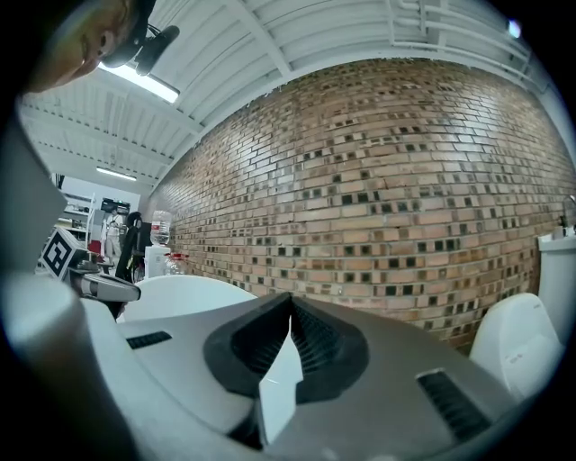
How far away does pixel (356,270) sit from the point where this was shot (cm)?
Somewhere near 53.9 centimeters.
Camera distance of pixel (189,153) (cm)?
About 174.5 centimeters.
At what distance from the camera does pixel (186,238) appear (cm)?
129.6 centimeters or so.
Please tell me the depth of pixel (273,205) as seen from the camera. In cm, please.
Estimated at 78.9 centimeters.
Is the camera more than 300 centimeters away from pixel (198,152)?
No
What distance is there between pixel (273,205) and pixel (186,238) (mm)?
Best guess: 1183 millimeters.
